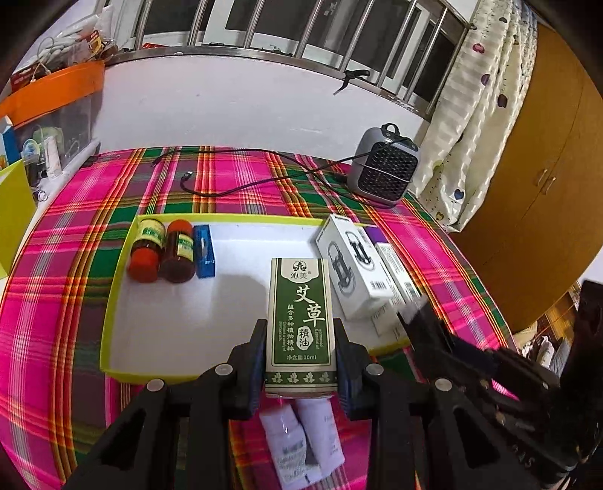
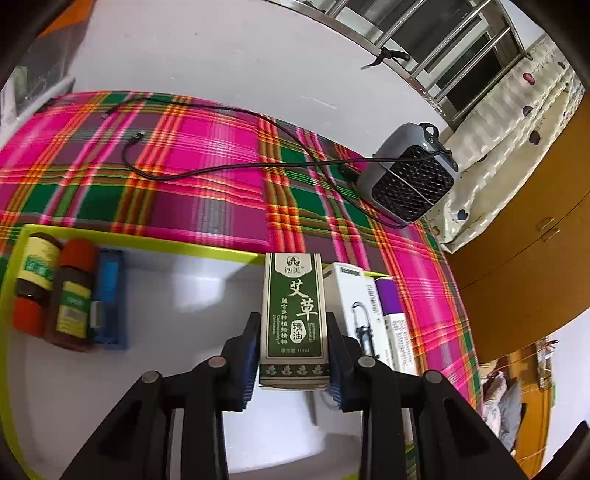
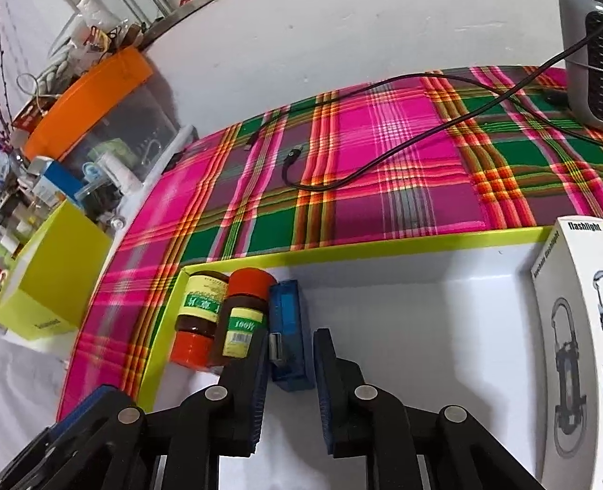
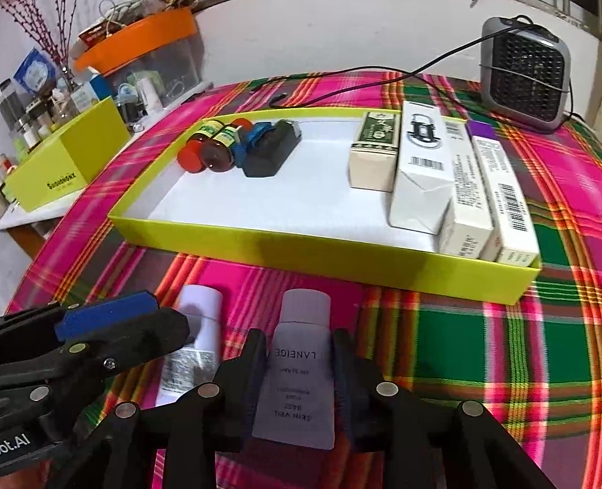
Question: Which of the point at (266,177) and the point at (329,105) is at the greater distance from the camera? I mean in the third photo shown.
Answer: The point at (329,105).

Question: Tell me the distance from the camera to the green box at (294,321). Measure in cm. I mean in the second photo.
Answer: 10 cm.

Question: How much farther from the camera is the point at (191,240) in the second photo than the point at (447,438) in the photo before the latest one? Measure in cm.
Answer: 10 cm.

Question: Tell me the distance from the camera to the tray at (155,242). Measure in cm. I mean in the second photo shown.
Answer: 11 cm.

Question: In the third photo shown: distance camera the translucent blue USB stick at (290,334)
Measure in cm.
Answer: 13 cm.

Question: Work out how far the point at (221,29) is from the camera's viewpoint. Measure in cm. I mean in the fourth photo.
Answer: 52 cm.

